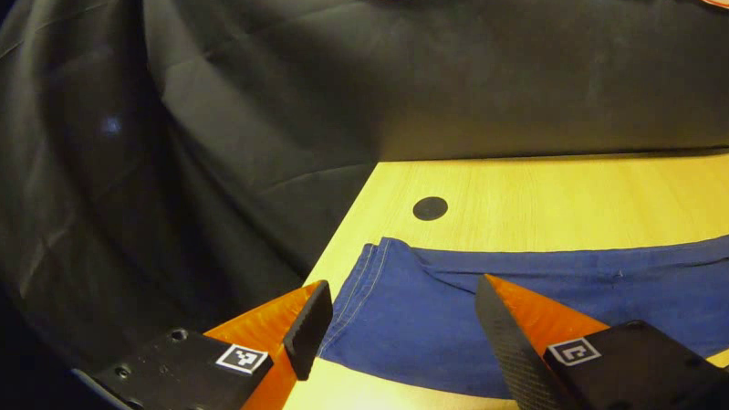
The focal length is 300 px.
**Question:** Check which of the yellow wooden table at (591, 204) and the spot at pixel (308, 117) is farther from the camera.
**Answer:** the spot at pixel (308, 117)

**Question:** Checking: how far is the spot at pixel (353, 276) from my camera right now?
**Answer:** 38.2 cm

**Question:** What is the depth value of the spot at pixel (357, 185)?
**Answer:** 57.5 cm

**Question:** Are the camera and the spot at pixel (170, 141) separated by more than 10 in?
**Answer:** yes

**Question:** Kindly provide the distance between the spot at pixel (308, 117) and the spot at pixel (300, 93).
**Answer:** 5.2 cm

